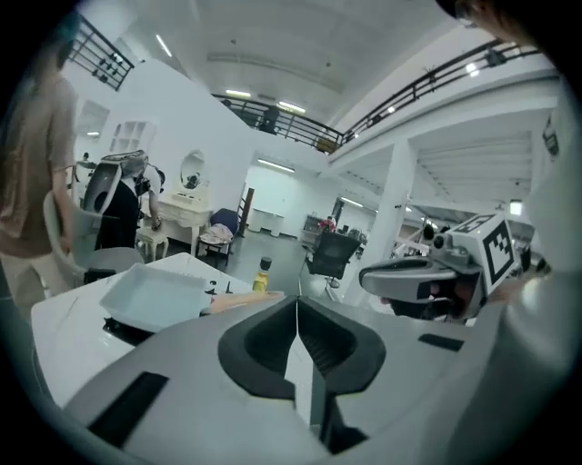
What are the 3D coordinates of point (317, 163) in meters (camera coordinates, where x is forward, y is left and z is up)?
(3.497, -0.655, 1.848)

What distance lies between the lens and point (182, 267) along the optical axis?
1.647 feet

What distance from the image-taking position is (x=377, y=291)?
12.8cm

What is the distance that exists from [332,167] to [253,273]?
314.4 centimetres

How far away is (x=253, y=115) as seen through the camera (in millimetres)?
3047

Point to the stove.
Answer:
(122, 330)

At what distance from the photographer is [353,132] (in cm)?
280.6

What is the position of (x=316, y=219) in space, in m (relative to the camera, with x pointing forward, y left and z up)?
(4.641, -0.792, 0.418)

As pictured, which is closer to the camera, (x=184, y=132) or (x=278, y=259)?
(x=184, y=132)

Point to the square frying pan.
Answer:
(155, 294)

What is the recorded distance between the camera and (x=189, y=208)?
156.5cm

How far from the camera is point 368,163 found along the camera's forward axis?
2438 millimetres

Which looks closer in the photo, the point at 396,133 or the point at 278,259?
the point at 396,133

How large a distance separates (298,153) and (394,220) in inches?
116.29

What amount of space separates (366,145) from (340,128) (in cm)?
198.7

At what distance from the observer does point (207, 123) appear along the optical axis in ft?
5.277

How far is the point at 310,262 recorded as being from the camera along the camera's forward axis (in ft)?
6.054

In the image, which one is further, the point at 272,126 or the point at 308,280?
the point at 272,126

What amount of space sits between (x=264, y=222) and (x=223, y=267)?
8.400ft
